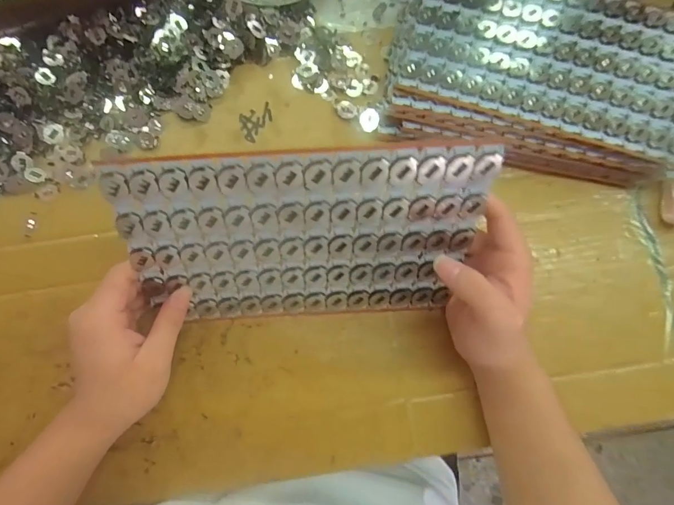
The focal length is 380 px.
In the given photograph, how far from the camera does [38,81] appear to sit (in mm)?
333

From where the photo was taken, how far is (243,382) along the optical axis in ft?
1.026

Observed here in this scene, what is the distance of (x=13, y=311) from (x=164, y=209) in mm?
208

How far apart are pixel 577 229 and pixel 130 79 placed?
0.456m

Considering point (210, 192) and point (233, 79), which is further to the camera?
point (233, 79)

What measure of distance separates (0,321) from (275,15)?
392mm

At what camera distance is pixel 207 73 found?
1.185ft

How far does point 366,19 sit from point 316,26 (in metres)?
0.057

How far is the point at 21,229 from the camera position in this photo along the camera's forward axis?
0.320 meters

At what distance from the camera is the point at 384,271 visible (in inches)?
11.97

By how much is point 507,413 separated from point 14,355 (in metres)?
0.406

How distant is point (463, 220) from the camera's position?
28.1 centimetres

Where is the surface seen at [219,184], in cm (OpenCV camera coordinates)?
(-7.4, -4.3, 22.9)

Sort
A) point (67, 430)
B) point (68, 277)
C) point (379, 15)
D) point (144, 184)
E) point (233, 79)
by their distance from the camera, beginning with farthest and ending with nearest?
1. point (379, 15)
2. point (233, 79)
3. point (68, 277)
4. point (67, 430)
5. point (144, 184)

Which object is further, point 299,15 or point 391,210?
point 299,15

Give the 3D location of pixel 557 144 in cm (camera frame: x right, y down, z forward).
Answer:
(19.4, -9.7, 36.3)

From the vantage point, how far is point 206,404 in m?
0.309

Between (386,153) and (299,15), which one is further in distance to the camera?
(299,15)

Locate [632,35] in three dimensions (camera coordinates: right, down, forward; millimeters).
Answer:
(270, -201, 384)

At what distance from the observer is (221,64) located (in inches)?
14.37

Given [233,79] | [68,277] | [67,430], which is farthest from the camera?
[233,79]

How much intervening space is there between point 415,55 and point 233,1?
190mm

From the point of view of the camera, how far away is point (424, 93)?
1.147 ft
